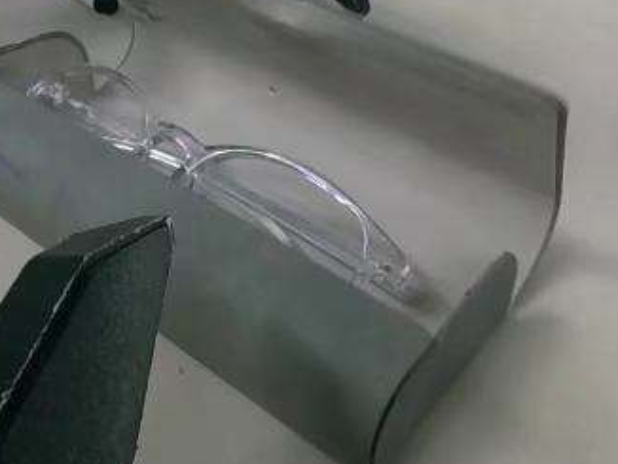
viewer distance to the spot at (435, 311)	0.176 meters
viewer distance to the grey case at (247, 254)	0.157 meters
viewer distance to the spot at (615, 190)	0.215 meters
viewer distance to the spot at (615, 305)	0.184 meters
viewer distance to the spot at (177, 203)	0.157 meters
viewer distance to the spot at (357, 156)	0.212 meters
